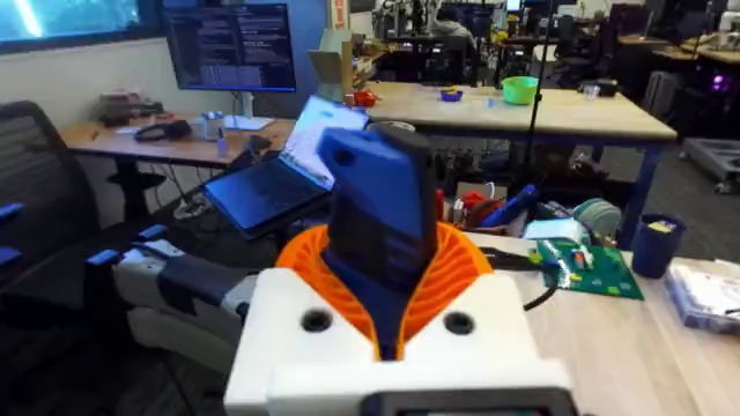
Point (58, 65) is further than point (698, 276) by how much?
A: 0.6m B: 0.2m C: 1.2m D: 0.3m
Answer: C
How far away does point (295, 101) sit from the point where this was shot?
A: 1.3m B: 9.5m C: 4.8m D: 2.5m
Answer: D
Looking at this photo, what's the depth of point (692, 210)?
A: 1.6m B: 0.9m C: 2.9m
Answer: C
Which is farther away in this picture, point (591, 39) or point (346, 86)?
A: point (346, 86) B: point (591, 39)
Answer: B
